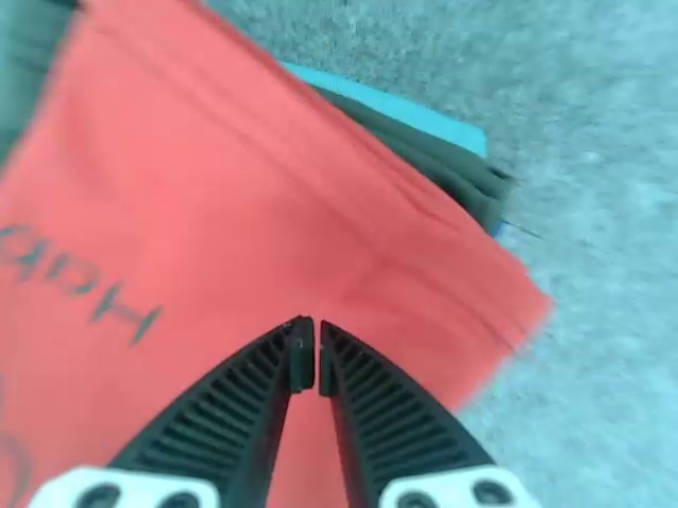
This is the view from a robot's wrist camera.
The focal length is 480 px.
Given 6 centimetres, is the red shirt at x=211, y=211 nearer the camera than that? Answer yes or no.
no
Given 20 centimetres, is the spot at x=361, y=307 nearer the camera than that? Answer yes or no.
yes
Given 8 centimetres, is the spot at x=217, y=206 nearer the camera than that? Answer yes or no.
no
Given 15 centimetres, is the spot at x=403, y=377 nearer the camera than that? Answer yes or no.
yes
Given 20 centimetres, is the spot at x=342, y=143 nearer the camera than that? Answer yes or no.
yes
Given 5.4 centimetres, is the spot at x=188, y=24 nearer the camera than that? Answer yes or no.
no
